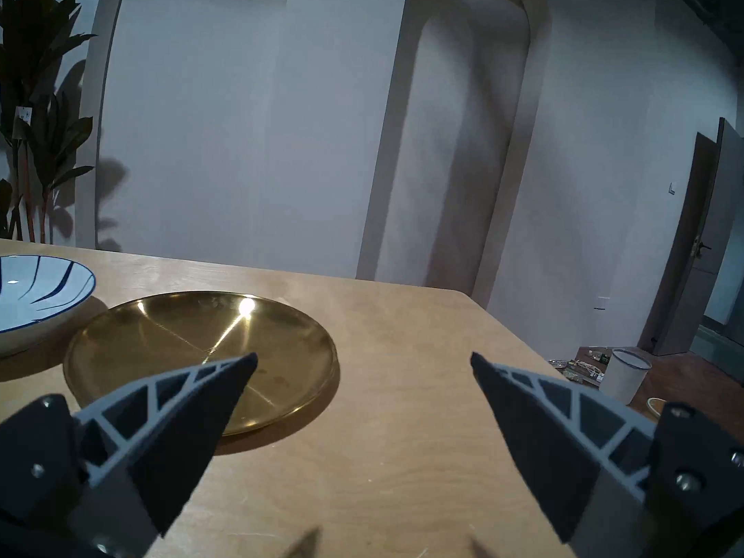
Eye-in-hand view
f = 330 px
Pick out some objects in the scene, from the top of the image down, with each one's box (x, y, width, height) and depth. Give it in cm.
- gold metal plate: [63, 292, 276, 143]; 27.4 cm
- white trash bin: [599, 348, 53, 57]; 166.4 cm

